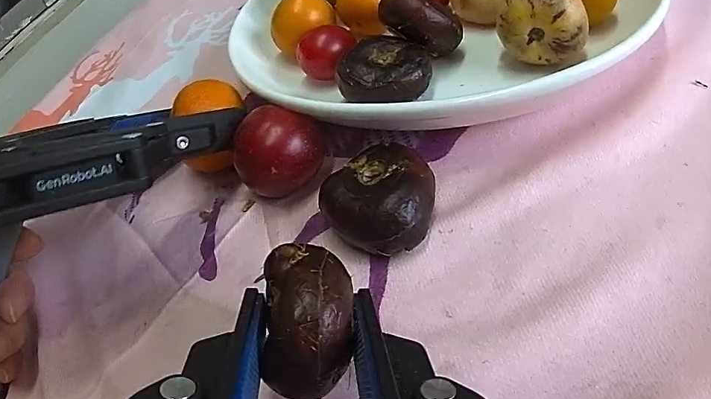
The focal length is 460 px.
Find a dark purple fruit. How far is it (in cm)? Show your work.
Pixel: (308, 347)
Edge pixels: (268, 320), (352, 324)
Size in pixels = √((352 − 268)² + (324 − 320)²) = 84 px
Real size ≈ 2.0 cm
Distance from the camera = focal length × real size / size in pixels = 460 × 2.0 / 84 = 11.0 cm
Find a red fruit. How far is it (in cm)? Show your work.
Pixel: (279, 148)
Edge pixels: (234, 137), (318, 169)
Size in pixels = √((318 − 234)² + (169 − 137)²) = 90 px
Real size ≈ 3.8 cm
Distance from the camera = focal length × real size / size in pixels = 460 × 3.8 / 90 = 19.4 cm
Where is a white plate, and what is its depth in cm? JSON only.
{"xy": [478, 68], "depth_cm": 20.0}
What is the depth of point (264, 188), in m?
0.190
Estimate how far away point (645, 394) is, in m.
0.092
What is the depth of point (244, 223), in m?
0.202
